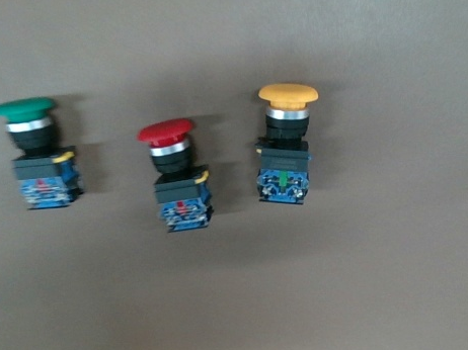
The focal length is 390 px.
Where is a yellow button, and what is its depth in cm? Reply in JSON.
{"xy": [285, 96], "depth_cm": 25.1}
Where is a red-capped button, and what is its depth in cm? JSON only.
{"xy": [165, 134], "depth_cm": 26.5}
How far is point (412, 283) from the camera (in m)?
0.34
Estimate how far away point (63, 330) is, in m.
0.39
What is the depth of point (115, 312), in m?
0.38
